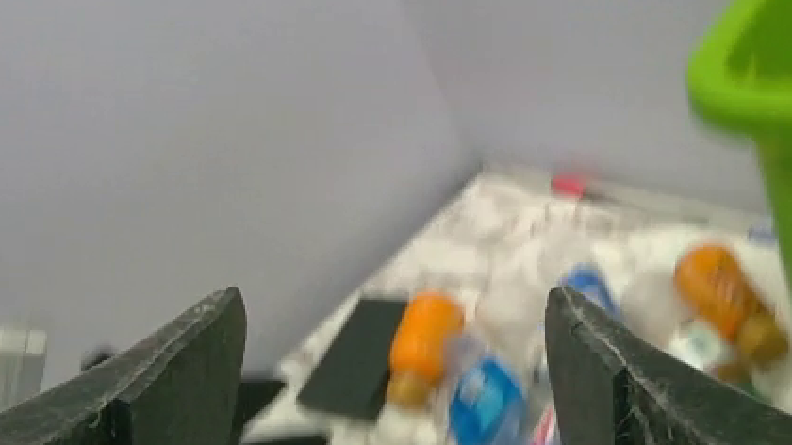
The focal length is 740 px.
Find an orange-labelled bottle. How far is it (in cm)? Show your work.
Pixel: (430, 319)
Edges: (399, 403), (443, 295)
Size in the image = √((443 − 399)² + (403 − 295)²) = 117 px
Actual size ≈ 11.8 cm
Depth = focal length × actual size ÷ size in the image = 740 × 11.8 ÷ 117 = 74.6 cm
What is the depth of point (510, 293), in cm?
83.3
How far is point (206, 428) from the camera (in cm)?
12.1
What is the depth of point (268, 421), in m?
0.828
